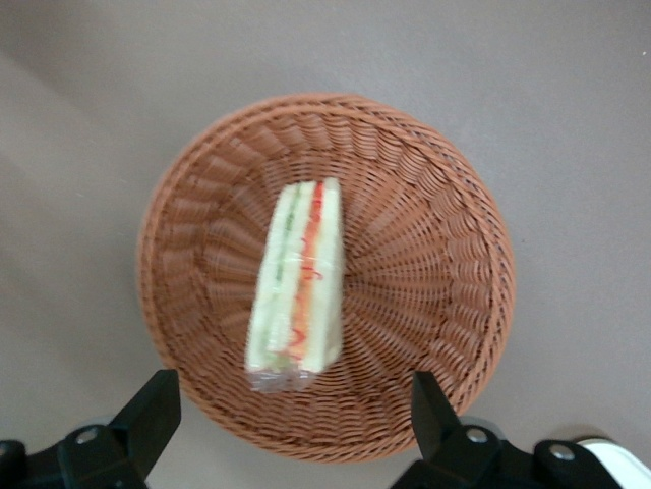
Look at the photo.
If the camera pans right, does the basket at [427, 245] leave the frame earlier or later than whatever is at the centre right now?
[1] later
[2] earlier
1
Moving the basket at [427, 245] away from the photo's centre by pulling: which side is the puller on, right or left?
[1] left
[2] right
2
